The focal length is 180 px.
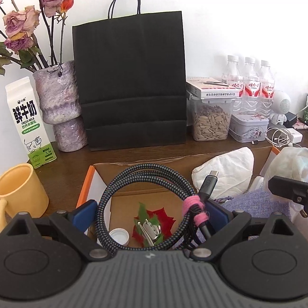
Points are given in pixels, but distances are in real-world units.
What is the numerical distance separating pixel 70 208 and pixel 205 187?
25.1cm

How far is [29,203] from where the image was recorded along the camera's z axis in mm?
241

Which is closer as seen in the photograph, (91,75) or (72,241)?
(72,241)

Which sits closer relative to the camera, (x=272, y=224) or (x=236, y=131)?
(x=272, y=224)

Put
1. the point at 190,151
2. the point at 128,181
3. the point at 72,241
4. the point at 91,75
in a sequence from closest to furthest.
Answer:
1. the point at 72,241
2. the point at 128,181
3. the point at 91,75
4. the point at 190,151

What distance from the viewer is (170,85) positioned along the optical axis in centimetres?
38.2

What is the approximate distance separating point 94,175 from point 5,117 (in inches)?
21.80

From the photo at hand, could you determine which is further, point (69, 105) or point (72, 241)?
point (69, 105)

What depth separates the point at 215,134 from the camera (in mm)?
449

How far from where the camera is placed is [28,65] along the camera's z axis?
1.032 ft

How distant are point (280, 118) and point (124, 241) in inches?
24.14

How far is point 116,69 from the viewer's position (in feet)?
1.195

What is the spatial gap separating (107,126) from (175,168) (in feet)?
0.748

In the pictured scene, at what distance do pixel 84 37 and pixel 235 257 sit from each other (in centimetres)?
44.7

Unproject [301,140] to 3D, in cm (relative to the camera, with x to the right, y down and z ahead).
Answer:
(48.6, -4.7, 43.3)

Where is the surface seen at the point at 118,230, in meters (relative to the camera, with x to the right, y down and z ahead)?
(-0.051, 0.109, 0.235)

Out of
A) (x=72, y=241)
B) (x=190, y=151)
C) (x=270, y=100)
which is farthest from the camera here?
(x=270, y=100)

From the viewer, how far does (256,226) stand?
0.250 ft

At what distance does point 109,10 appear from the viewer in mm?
350

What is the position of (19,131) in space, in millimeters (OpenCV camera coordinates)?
(-328, -59, 340)

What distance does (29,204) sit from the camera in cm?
24.3

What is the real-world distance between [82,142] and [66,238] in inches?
17.35

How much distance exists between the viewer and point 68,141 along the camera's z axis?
44.6cm
